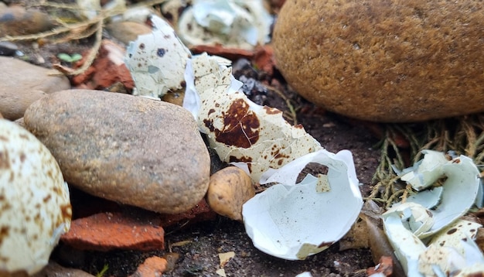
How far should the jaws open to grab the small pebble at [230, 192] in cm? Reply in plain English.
I'd put it at 1.0 centimetres.
